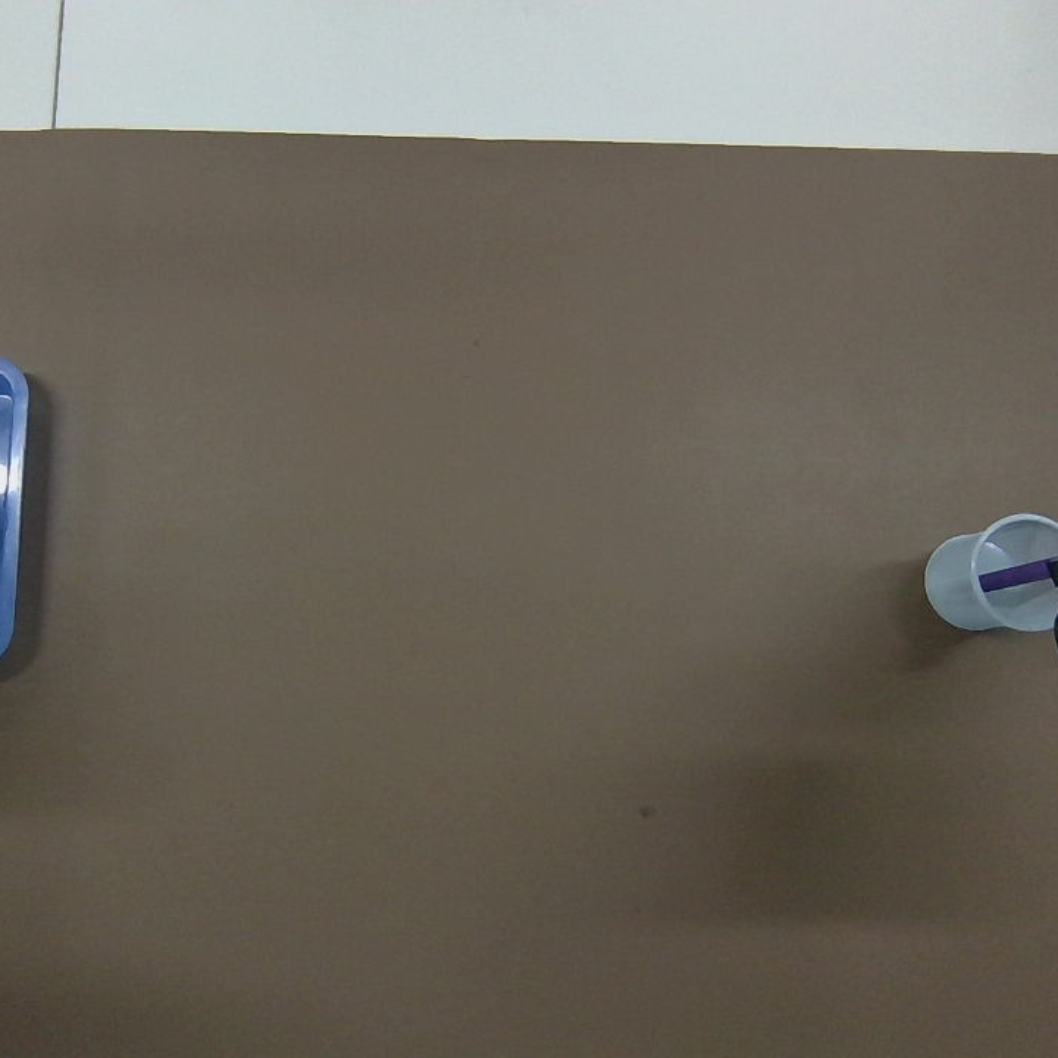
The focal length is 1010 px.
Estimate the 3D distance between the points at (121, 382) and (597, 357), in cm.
42.6
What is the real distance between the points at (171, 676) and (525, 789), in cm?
31.6
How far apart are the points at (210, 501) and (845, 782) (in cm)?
59.7
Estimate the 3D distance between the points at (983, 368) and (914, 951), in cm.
50.7
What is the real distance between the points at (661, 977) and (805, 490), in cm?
43.1
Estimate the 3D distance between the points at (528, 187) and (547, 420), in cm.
22.3
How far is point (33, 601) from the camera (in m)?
0.860
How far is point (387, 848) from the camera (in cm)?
84.4
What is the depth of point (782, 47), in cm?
95.4
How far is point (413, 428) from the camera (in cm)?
89.4
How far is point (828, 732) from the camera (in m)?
0.859
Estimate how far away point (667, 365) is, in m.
0.906
